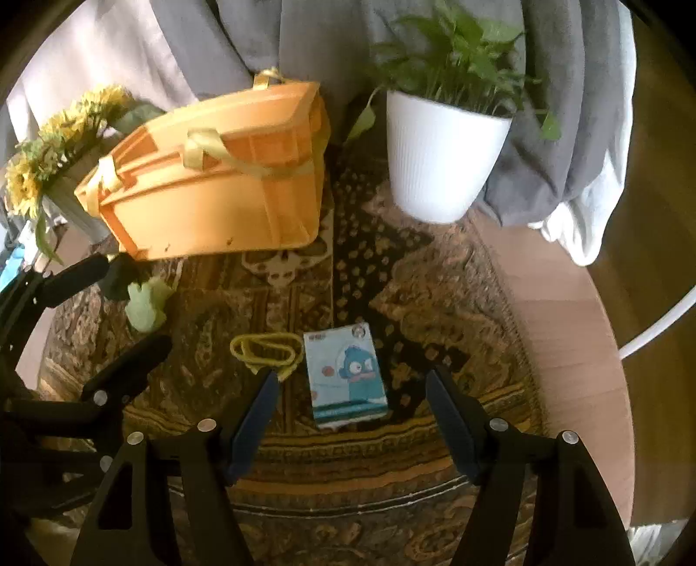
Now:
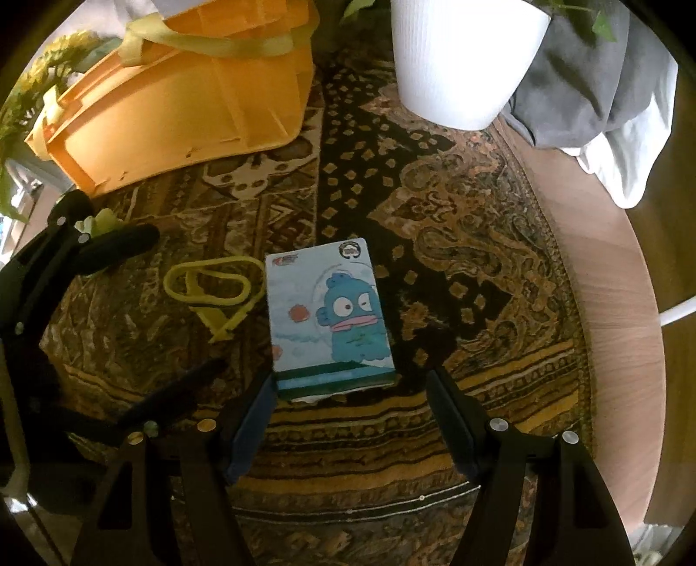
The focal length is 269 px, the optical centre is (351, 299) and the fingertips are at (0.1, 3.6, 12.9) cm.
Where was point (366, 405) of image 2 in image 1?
[370, 430]
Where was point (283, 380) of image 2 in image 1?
[318, 411]
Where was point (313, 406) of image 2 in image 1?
[335, 432]
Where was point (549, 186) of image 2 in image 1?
[510, 263]
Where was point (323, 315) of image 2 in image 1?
[343, 372]
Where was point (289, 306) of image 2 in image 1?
[321, 367]
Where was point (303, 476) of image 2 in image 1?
[326, 481]
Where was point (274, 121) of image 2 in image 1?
[300, 227]
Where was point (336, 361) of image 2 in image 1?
[351, 399]
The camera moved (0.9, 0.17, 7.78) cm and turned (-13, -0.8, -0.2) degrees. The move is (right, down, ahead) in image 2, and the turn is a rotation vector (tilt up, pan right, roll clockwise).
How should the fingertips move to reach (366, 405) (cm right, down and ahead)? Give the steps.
In image 1: (370, 430)
Lens distortion: too large to triangulate
Depth ≈ 13.2 cm
Right of the camera ≈ 0.8 cm
Down from the camera ≈ 5.5 cm
Offset = (right, down, depth) − fingertips = (0.8, 5.5, 13.2) − (0.1, 3.6, 12.9) = (0.7, 1.9, 0.3) cm
Would closing now pinch that exact spot? no
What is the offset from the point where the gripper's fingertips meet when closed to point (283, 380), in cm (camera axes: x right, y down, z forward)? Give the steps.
In image 1: (318, 411)
Lens distortion: small
Without the rotation = (318, 411) rotated by (13, 0.8, 0.2) degrees = (324, 344)
Disparity in x = 324 − 283 = 41 px
Pixels from centre = 324 − 351 = -27 px
Depth = (focal length × move right − pixels from centre × move ahead) ÷ disparity = (269 × 0.9 − (-27) × 7.78) ÷ 41 = (242.1 − (-210.06)) ÷ 41 = 452.16 ÷ 41 = 11.0 cm
Right of the camera ≈ -2.9 cm
Down from the camera ≈ 3.5 cm
Offset = (right, down, depth) − fingertips = (-2.9, 3.5, 11.0) − (0.1, 3.6, 12.9) = (-3.0, -0.1, -1.9) cm
Would closing now pinch that exact spot? maybe
